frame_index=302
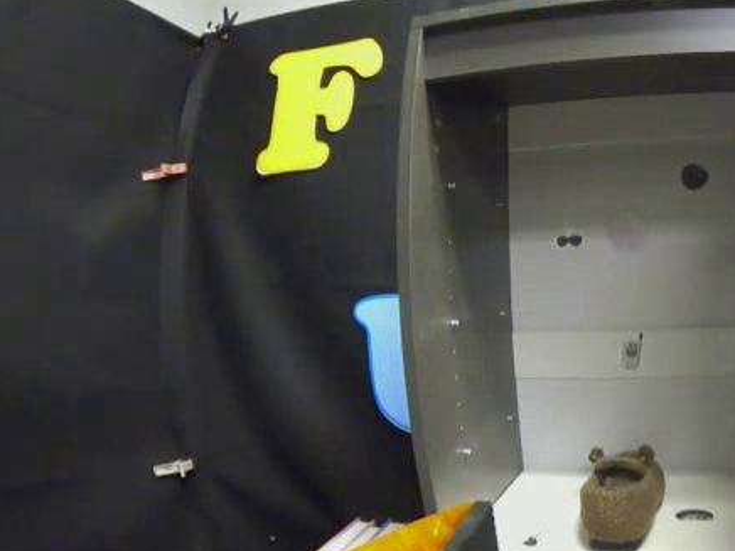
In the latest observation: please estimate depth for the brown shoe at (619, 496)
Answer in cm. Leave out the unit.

47

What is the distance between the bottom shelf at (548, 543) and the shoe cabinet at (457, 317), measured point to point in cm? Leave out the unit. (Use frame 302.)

30

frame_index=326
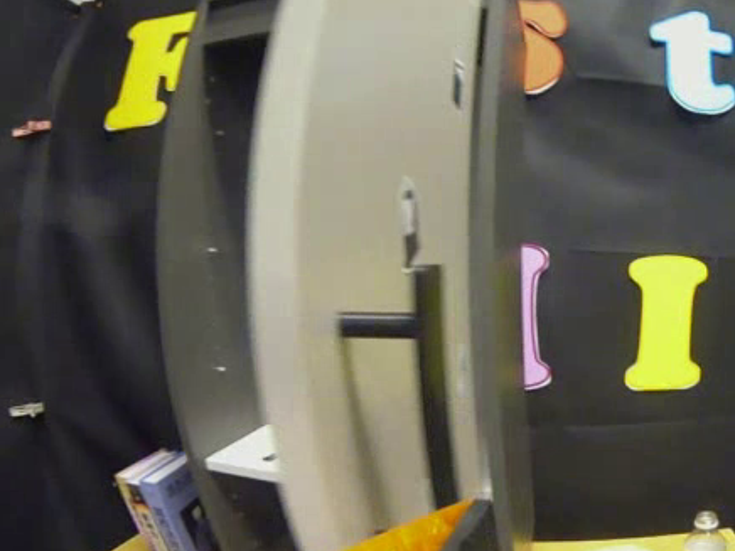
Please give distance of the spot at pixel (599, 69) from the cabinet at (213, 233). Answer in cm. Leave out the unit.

79

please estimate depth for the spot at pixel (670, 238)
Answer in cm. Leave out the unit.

94

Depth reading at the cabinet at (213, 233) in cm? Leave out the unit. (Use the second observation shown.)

70

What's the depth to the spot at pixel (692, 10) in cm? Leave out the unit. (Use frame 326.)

91

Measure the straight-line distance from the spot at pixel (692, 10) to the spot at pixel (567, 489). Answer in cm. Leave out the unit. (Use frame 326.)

122

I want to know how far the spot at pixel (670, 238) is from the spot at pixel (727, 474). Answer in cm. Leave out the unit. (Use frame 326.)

61

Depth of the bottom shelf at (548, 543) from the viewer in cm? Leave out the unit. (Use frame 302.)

51

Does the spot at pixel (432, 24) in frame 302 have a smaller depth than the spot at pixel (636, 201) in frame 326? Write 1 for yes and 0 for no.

1

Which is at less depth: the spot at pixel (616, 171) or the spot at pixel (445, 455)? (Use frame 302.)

spot at pixel (445, 455)

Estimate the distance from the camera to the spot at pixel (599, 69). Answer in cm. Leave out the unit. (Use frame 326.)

95

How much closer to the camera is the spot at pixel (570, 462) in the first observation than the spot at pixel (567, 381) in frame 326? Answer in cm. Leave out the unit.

29

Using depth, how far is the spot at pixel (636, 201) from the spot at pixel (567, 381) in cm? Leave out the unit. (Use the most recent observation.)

43

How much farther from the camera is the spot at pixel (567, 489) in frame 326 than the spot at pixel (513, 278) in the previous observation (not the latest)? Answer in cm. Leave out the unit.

26

